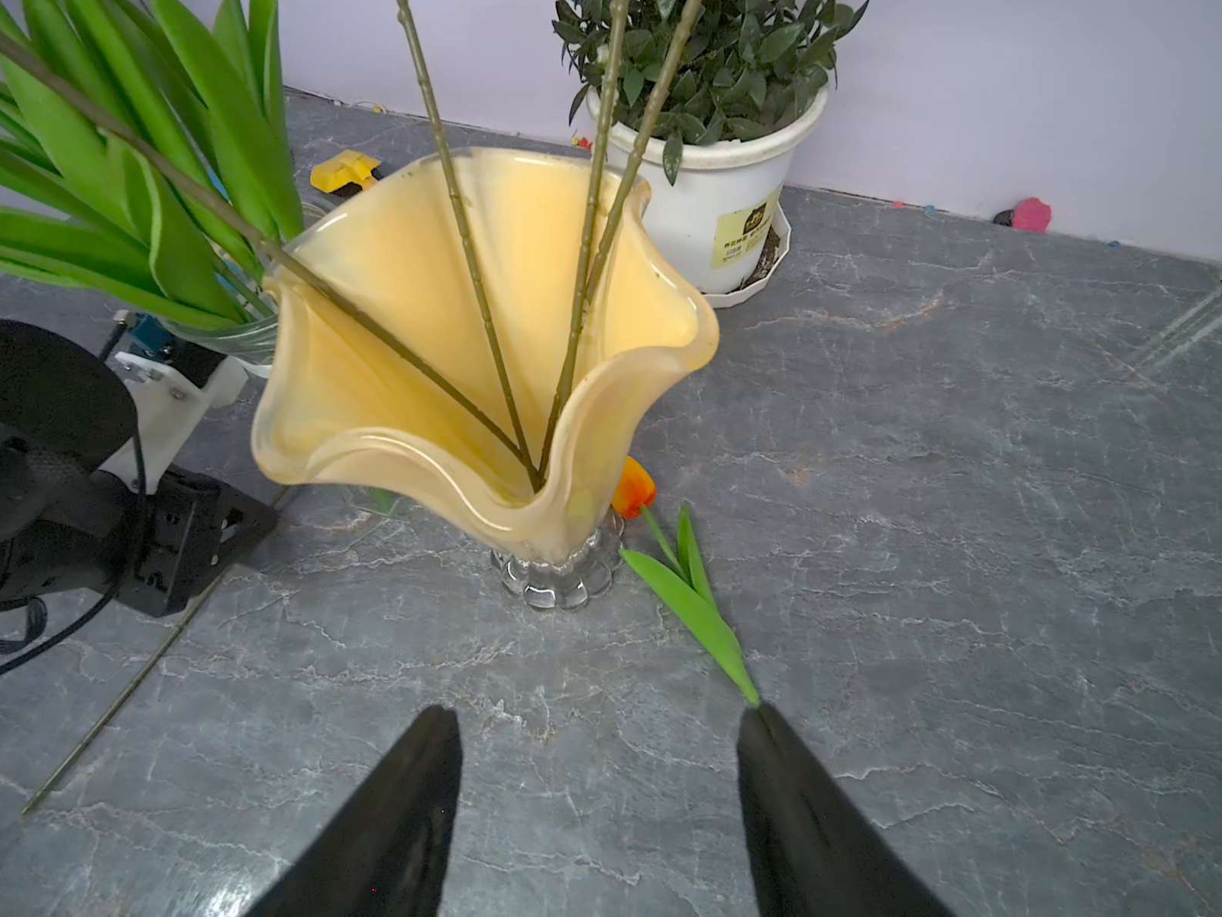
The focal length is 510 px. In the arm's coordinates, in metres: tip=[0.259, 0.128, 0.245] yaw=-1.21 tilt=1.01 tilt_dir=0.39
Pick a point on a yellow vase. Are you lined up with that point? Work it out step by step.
Yellow vase: at (405, 270)
Spot straight below the gripper: (613, 766)
Error right in the image ≈ -0.076 m
Error up in the image ≈ 0.152 m
Image right, in the arm's axes = (cos(yaw), sin(yaw)) = (cos(-1.21), sin(-1.21)) = (0.353, -0.936)
Image up, in the arm's axes = (-sin(yaw), cos(yaw)) = (0.936, 0.353)
Move = error right * image right + error up * image up = -0.076 * (0.353, -0.936) + 0.152 * (0.936, 0.353) = (0.115, 0.125) m
Goal = tip + move = (0.259, 0.128) + (0.115, 0.125) = (0.374, 0.253) m
Distance to move = sqrt(0.115^2 + 0.125^2) = 0.170 m
Lined up (within 0.02 m)? 0.170 >= 0.02, so no
